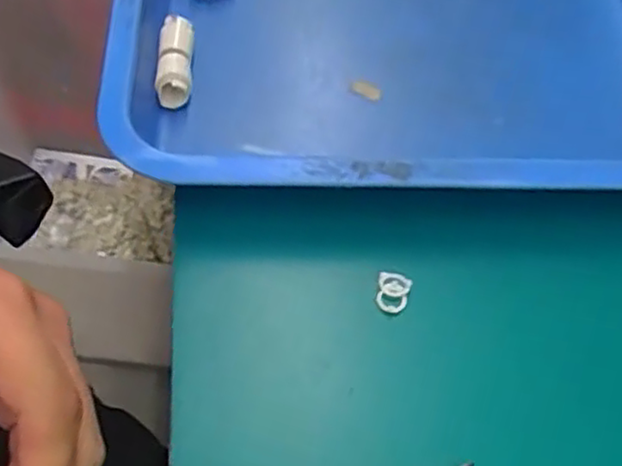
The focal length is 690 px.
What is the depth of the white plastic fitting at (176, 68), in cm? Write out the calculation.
Opposite edges: (176, 15), (172, 110)
True size: about 5.6 cm
Apparent size = sqrt((176 - 172)^2 + (110 - 15)^2) = 95 px
Distance from the camera = focal length * true size / apparent size = 690 * 5.6 / 95 = 40.7 cm
